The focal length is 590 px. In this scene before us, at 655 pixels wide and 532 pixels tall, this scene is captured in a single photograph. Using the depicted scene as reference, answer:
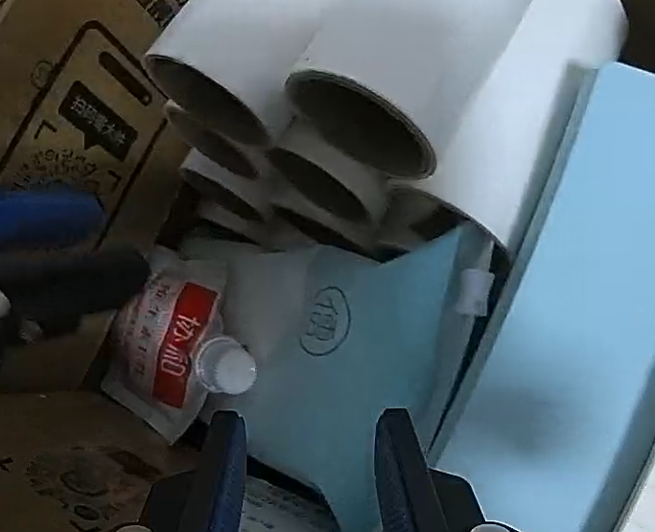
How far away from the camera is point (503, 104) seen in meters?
0.15

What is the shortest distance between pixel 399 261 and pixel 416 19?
0.07m

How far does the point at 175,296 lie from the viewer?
0.22 m

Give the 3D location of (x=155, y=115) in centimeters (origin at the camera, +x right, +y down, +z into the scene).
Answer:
(-6.6, -5.8, 21.7)

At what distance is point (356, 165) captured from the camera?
160 millimetres

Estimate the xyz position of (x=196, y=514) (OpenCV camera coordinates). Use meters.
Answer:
(-0.020, 0.039, 0.085)

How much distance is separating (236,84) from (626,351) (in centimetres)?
11.0

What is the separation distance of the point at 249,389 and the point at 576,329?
0.340ft

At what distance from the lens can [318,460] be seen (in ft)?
0.54

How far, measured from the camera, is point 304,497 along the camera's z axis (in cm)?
19.4

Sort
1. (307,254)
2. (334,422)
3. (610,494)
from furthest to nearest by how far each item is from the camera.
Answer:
1. (307,254)
2. (334,422)
3. (610,494)

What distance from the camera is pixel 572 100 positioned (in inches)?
5.96

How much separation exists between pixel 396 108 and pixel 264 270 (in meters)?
0.09

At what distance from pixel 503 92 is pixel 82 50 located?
13.5 centimetres

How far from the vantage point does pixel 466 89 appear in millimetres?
130

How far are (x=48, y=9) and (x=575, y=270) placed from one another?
170mm

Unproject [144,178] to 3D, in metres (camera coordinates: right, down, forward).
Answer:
(-0.072, -0.034, 0.223)

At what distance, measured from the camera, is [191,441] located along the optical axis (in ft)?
0.70

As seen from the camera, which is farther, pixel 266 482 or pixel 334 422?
pixel 266 482

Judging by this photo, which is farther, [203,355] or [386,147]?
[203,355]

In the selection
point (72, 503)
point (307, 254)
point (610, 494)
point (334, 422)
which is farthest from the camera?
point (307, 254)

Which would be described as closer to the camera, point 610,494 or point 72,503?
point 610,494

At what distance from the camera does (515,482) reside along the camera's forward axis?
0.405ft
